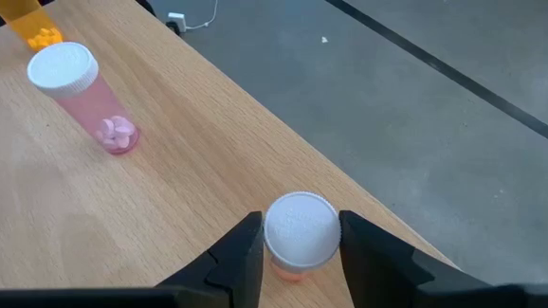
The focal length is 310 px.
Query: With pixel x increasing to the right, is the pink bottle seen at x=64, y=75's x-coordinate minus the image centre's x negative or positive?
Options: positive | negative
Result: negative
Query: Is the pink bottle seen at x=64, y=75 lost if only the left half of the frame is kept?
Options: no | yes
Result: no
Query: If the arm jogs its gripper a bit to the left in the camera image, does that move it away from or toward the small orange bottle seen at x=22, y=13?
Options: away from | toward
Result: toward
